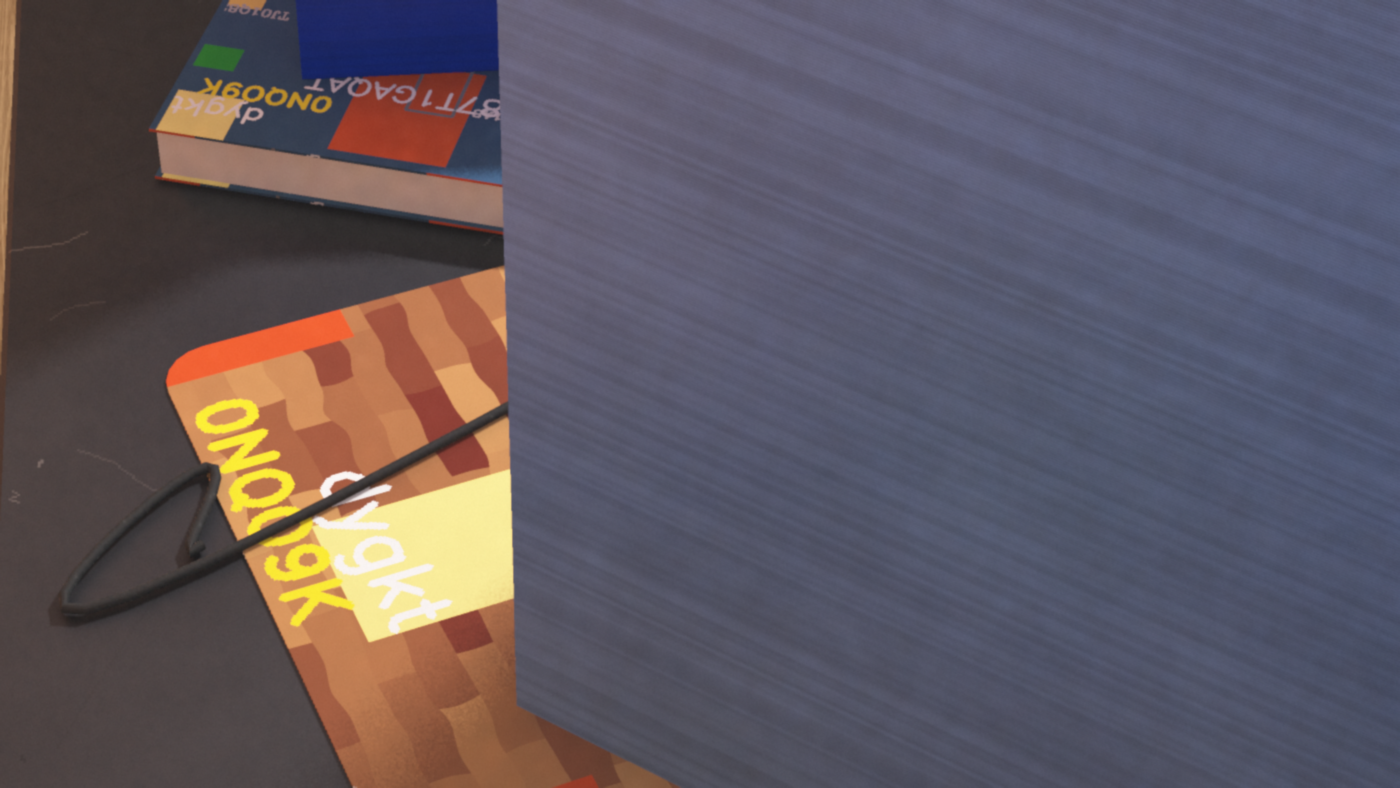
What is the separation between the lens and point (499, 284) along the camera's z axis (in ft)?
2.954

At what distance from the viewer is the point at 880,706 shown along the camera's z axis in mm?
700

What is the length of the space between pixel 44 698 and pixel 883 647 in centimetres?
22.9

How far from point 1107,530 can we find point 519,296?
14.5 cm

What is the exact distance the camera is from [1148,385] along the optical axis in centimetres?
59.6

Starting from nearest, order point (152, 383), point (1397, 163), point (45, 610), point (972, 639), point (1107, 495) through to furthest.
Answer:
1. point (1397, 163)
2. point (1107, 495)
3. point (972, 639)
4. point (45, 610)
5. point (152, 383)

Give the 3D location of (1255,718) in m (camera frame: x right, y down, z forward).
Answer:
(0.115, 0.067, 0.634)

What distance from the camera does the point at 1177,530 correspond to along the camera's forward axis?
2.016ft

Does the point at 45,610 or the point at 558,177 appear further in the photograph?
the point at 45,610

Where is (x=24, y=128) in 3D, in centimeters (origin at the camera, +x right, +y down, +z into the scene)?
(-20.9, -8.2, 95.1)

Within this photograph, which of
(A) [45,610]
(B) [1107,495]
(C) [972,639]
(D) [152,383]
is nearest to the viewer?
(B) [1107,495]

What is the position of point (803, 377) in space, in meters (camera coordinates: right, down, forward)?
(0.022, -0.003, 0.649)

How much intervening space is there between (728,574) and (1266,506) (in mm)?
149

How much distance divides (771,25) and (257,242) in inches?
13.86

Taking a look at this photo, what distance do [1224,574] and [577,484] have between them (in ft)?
0.547

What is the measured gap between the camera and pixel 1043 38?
1.834ft

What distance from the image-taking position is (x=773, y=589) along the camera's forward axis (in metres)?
0.696

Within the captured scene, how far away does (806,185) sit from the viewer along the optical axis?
61.4 centimetres

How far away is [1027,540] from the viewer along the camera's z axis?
640 mm

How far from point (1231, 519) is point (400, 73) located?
408 mm

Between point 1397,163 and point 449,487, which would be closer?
point 1397,163

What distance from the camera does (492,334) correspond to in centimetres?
88.4
